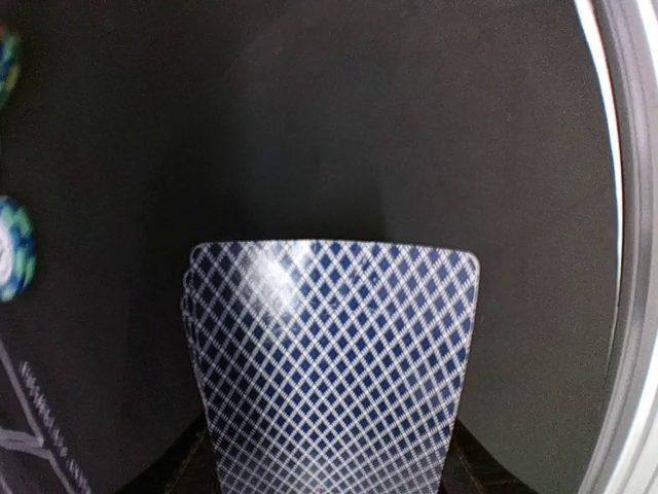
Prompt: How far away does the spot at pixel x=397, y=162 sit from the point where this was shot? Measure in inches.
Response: 4

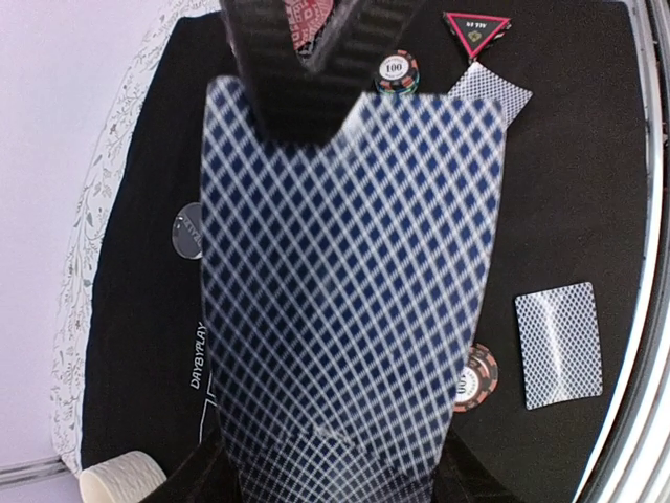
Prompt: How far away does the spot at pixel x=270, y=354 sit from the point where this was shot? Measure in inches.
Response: 3

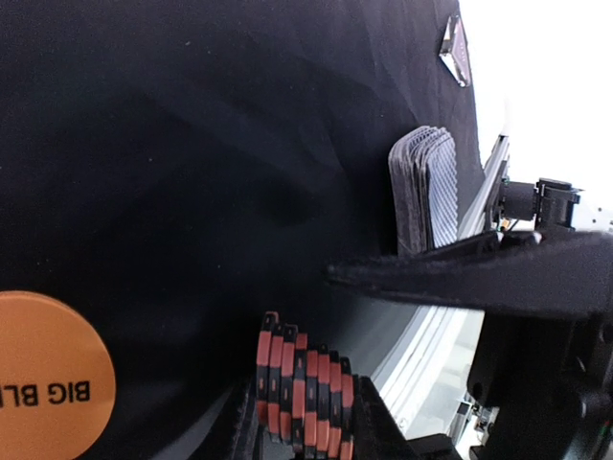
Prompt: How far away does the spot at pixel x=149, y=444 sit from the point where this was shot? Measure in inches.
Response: 3

